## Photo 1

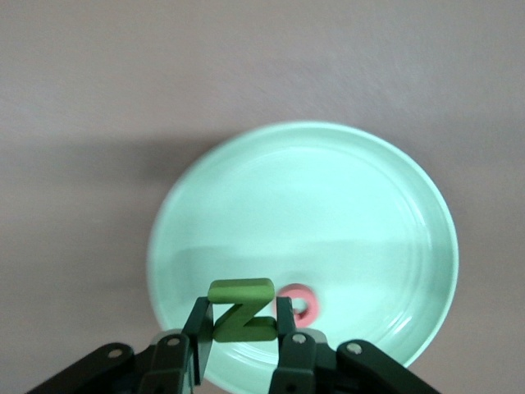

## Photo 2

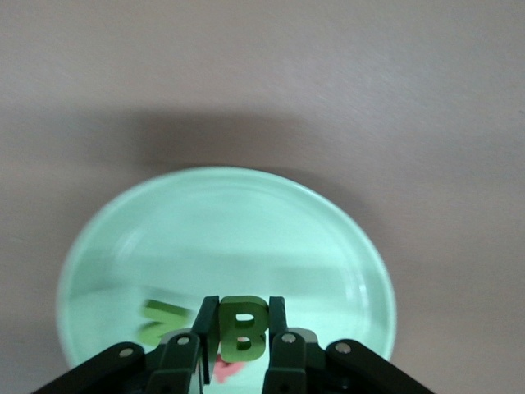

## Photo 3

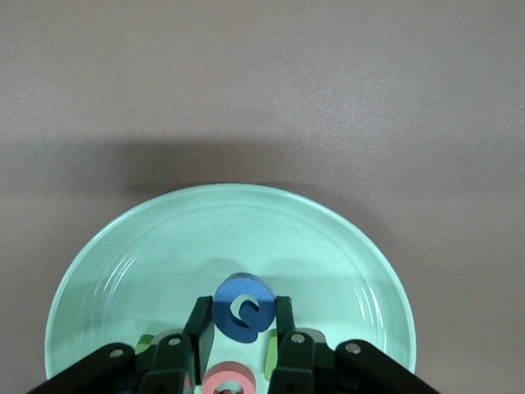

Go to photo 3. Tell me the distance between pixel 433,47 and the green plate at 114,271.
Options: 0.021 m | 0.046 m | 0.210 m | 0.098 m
0.210 m
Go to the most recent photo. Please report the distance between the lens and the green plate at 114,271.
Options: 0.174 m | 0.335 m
0.174 m
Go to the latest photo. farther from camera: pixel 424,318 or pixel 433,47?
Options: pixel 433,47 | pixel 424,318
pixel 424,318
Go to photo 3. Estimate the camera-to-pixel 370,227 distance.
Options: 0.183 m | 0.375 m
0.183 m
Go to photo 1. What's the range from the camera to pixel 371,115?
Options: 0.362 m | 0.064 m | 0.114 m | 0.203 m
0.203 m
